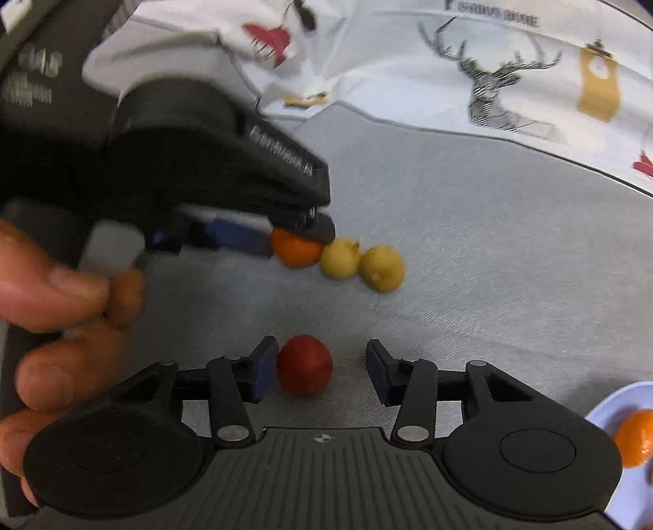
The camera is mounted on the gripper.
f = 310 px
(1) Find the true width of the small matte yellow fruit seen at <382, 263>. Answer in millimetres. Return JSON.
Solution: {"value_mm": 29}
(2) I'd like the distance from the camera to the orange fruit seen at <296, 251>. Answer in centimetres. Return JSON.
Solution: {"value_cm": 19.6}
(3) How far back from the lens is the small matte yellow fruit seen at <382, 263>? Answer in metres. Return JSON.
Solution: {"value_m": 0.179}
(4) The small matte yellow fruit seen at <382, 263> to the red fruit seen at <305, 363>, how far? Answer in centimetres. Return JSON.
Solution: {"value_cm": 7.3}
